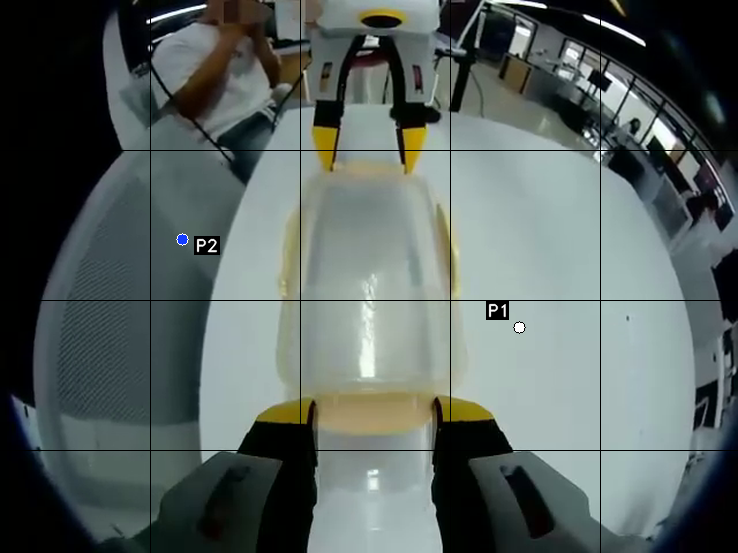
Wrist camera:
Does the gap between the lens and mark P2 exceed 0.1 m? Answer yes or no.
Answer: Yes.
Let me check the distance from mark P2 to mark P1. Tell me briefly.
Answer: About 0.392 m.
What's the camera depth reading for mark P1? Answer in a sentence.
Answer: It's roughly 0.226 m from the lens.
